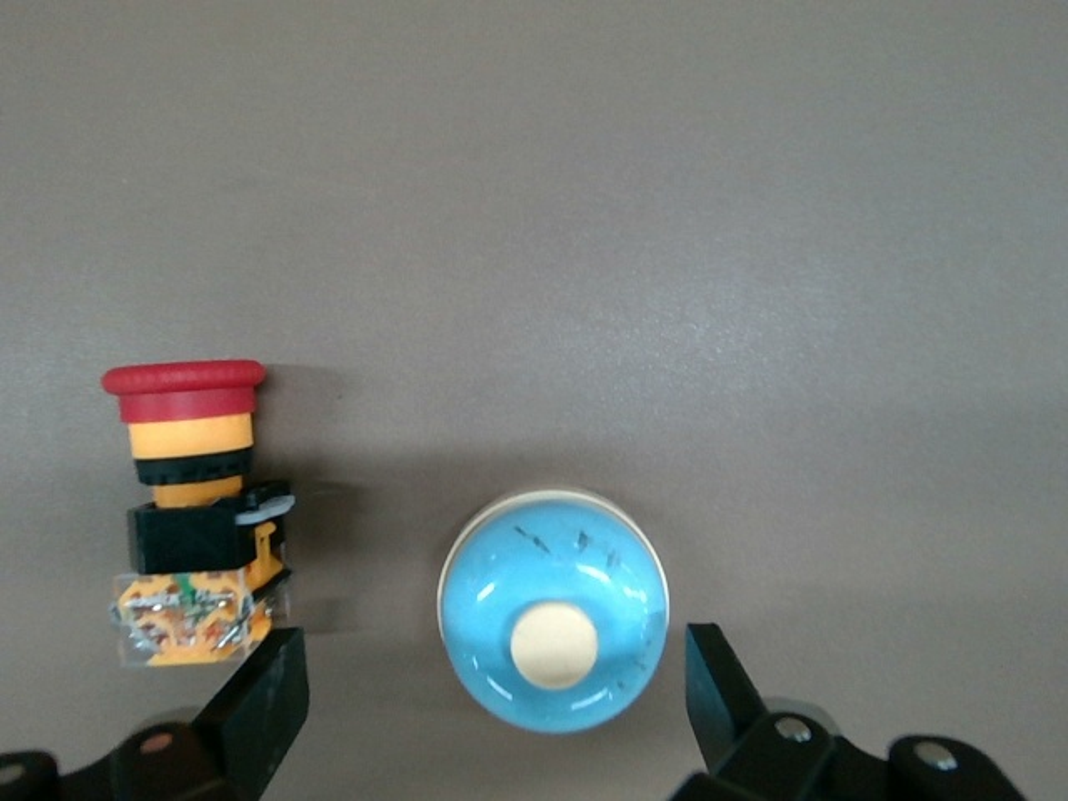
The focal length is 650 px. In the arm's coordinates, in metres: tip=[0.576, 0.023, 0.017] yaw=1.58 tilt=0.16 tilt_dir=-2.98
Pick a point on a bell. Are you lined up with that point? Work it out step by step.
Bell: pixel (556, 611)
Going straight down, the gripper lands at: (494, 638)
Gap right in the picture ≈ 0.016 m
Gap up in the picture ≈ 0.011 m
Picture right, in the arm's axes = (cos(yaw), sin(yaw)) = (cos(1.58), sin(1.58)) = (-0.009, 1.000)
Picture up, in the arm's axes = (-sin(yaw), cos(yaw)) = (-1.000, -0.009)
Move = gap right · picture right + gap up · picture up = 0.016 · (-0.009, 1.000) + 0.011 · (-1.000, -0.009) = (-0.011, 0.016) m
Goal = tip + move = (0.576, 0.023) + (-0.011, 0.016) = (0.565, 0.039) m
Distance to move = √((-0.011)² + 0.016²) = 0.019 m
Lined up (within 0.02 m)? 0.019 < 0.02, so yes
